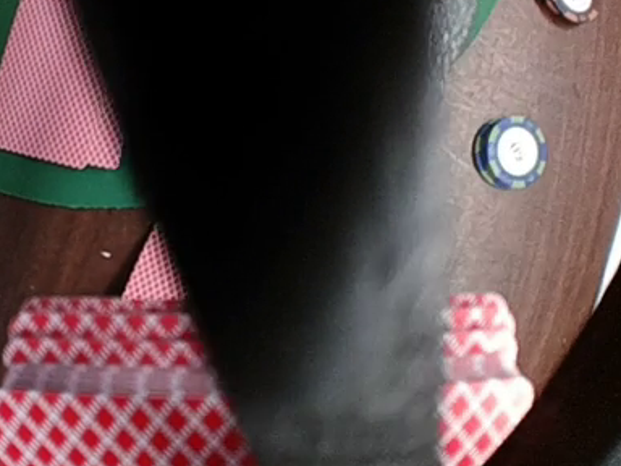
Which is the far one, the point at (88, 410) or the point at (484, 249)? Answer: The point at (484, 249)
Find the distance between the point at (605, 246) and the camera. Answer: 12.4 inches
closer one? the point at (99, 293) / the point at (97, 330) Answer: The point at (97, 330)
i need the depth for the point at (104, 332) Answer: 2.3 inches
Next, the distance between the point at (97, 330) and the point at (99, 293). Answer: 8.9 inches
If I'm looking through this camera, how far away is the point at (469, 146)? Answer: 11.6 inches
